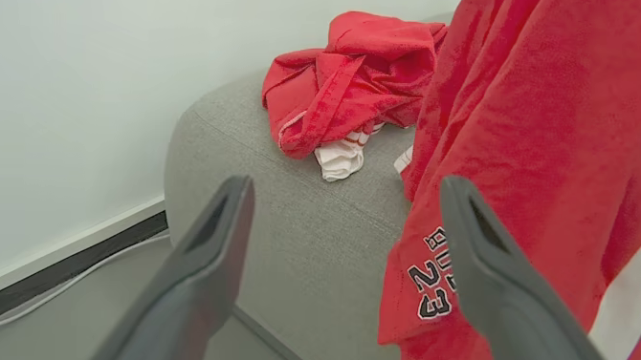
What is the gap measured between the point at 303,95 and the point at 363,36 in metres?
0.079

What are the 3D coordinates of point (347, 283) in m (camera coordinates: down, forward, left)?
(0.091, 0.412, -0.024)

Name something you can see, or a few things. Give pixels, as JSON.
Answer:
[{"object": "hanging garment", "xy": [561, 104]}]

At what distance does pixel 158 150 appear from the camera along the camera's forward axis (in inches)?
28.84

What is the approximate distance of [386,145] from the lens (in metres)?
0.454

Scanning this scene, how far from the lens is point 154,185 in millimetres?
747

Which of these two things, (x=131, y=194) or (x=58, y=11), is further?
(x=131, y=194)

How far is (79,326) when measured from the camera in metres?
0.625

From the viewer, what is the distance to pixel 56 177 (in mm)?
622

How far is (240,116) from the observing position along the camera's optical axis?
0.514 meters

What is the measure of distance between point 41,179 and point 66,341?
213mm

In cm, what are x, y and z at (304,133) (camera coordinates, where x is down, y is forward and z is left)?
(-4.0, 39.4, 1.3)

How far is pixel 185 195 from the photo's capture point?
21.35 inches

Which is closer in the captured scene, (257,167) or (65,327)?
(257,167)

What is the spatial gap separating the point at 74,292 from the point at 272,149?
40.8cm

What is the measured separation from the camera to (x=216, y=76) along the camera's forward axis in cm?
76.1

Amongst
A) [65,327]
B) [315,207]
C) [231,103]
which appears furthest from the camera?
[65,327]

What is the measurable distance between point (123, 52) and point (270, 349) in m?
0.442
